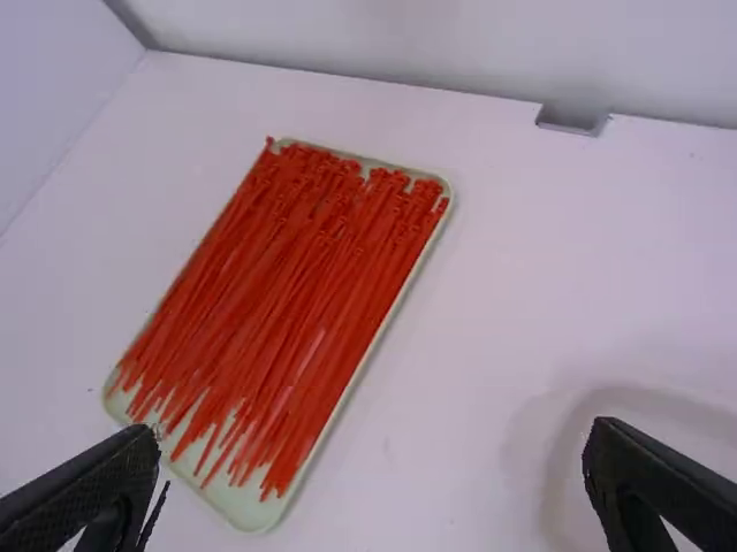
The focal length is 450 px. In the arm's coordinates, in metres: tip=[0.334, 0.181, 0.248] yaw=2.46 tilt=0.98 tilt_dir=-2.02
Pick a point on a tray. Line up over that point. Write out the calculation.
Tray: at (248, 519)
Going straight down, the gripper lands at: (500, 498)
Error right in the image ≈ -0.211 m
Error up in the image ≈ -0.014 m
Image right, in the arm's axes = (cos(yaw), sin(yaw)) = (cos(2.46), sin(2.46)) = (-0.777, 0.630)
Image up, in the arm's axes = (-sin(yaw), cos(yaw)) = (-0.630, -0.777)
Move = error right × image right + error up × image up = -0.211 × (-0.777, 0.630) + (-0.014) × (-0.630, -0.777) = (0.173, -0.122) m
Target = tip + move = (0.334, 0.181) + (0.173, -0.122) = (0.507, 0.059) m
Length of the move = √(0.173² + (-0.122)²) = 0.212 m
Lined up already (within 0.02 m)? 0.212 ≥ 0.02, so no
